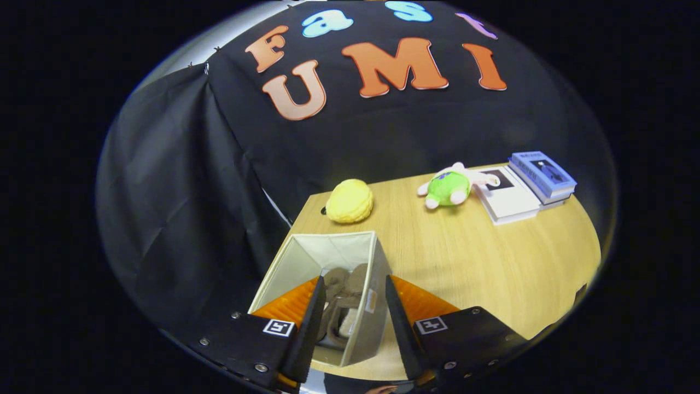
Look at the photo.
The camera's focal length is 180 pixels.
* **the yellow plush ball at (350, 201) observed depth:** 53.4 centimeters
* **measured depth of pixel (289, 262):** 32.6 centimeters
* **the wooden table at (481, 262) to the cream fabric storage box at (306, 262) straight line:** 40.7 centimeters
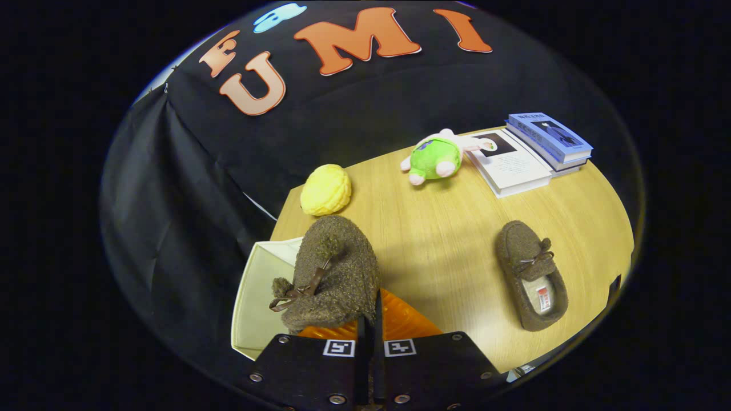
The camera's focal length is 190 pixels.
* **the brown fuzzy shoe at (334, 274) observed depth:** 12.4 centimeters
* **measured depth of pixel (256, 262):** 28.9 centimeters
* **the brown fuzzy shoe at (334, 274) to the orange ribbed panel at (400, 322) straight line:** 5.9 centimeters
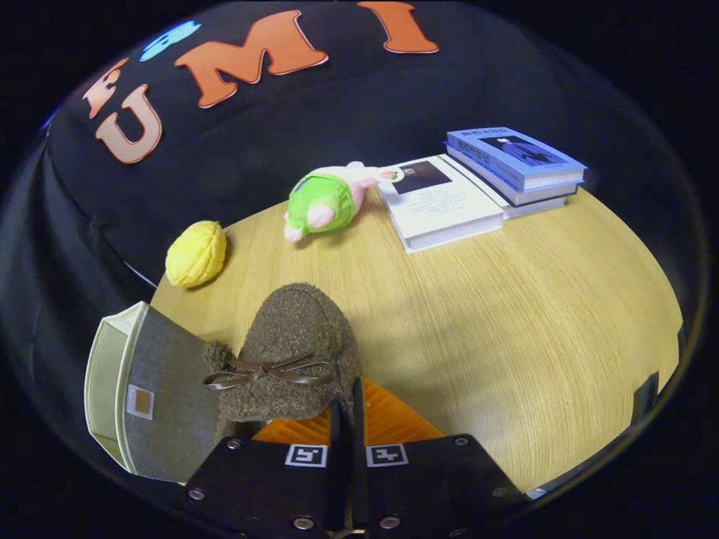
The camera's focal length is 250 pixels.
* **the table at (499, 314) observed depth:** 25.9 centimeters
* **measured depth of the yellow plush ball at (196, 254):** 42.2 centimeters
* **the yellow plush ball at (196, 254) to the table at (499, 314) straight line:** 53.6 centimeters
